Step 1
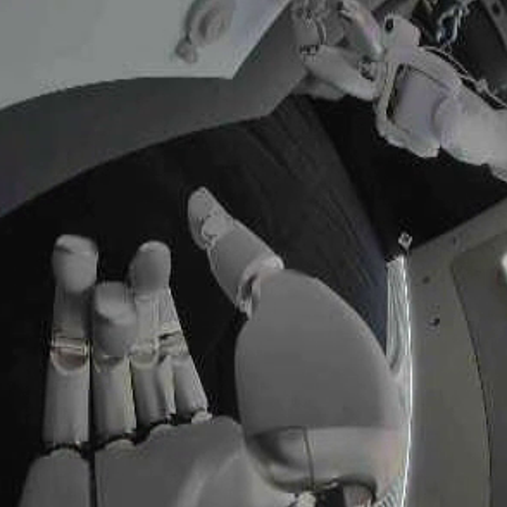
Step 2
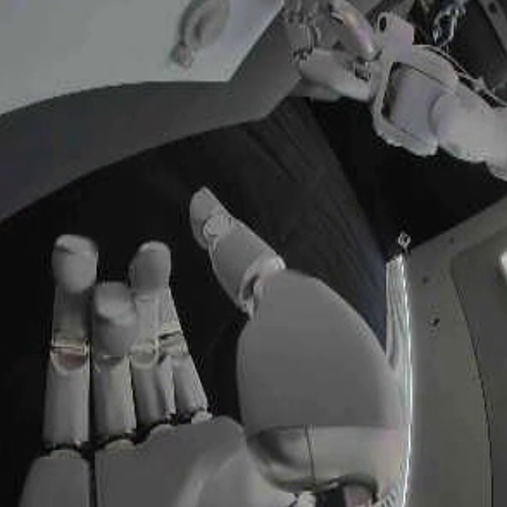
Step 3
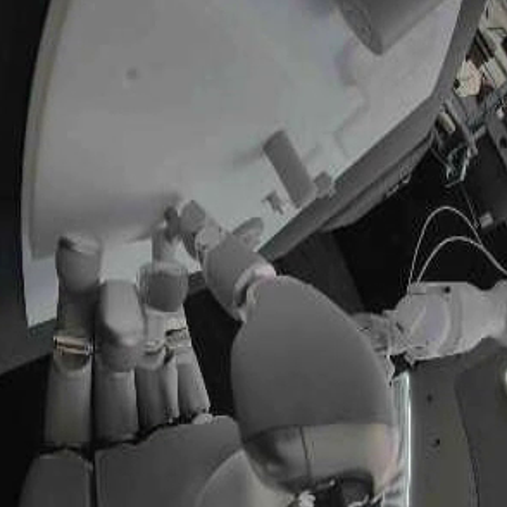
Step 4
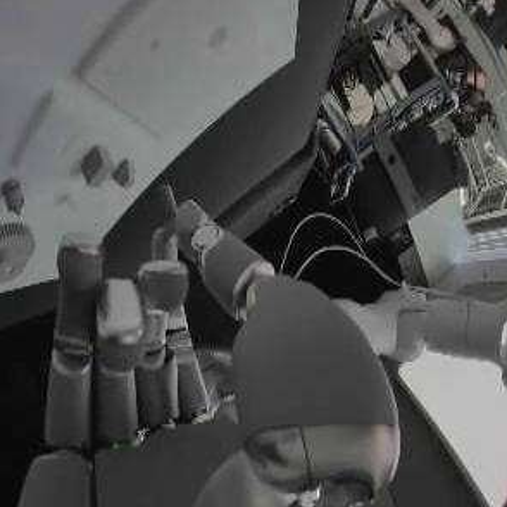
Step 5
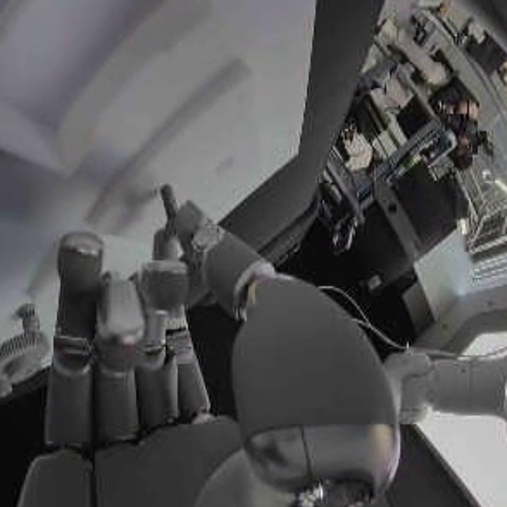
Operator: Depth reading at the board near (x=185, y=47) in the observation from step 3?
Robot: ~6.3 centimetres.
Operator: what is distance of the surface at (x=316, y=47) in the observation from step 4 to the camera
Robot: ~25.0 centimetres.
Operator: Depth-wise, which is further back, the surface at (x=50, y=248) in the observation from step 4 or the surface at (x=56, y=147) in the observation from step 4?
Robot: The surface at (x=50, y=248) in the observation from step 4.
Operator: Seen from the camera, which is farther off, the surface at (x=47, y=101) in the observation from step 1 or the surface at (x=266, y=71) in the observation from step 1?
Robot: The surface at (x=266, y=71) in the observation from step 1.
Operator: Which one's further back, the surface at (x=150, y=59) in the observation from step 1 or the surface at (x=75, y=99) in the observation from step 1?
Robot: The surface at (x=150, y=59) in the observation from step 1.
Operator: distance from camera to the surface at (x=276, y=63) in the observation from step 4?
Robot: ~23.1 centimetres.
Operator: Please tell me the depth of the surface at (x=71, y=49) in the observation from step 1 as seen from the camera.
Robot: ~11.7 centimetres.
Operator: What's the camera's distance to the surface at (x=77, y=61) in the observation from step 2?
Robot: ~12.9 centimetres.
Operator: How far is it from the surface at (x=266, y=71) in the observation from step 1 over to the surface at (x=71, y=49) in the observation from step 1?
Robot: ~43.8 centimetres.
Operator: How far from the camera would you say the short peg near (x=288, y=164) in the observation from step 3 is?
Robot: ~13.2 centimetres.
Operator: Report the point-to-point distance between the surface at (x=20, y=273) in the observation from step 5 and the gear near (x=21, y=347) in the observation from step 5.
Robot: ~8.4 centimetres.
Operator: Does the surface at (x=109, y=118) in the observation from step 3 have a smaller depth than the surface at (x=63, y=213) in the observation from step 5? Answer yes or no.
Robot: Yes.
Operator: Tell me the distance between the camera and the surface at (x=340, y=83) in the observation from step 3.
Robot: ~14.7 centimetres.
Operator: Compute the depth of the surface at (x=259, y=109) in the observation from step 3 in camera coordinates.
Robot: ~11.6 centimetres.
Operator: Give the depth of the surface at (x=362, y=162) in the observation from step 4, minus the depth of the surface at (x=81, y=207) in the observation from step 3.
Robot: 106.7 centimetres.
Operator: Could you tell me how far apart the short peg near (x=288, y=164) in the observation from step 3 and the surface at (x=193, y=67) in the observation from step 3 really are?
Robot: ~7.3 centimetres.
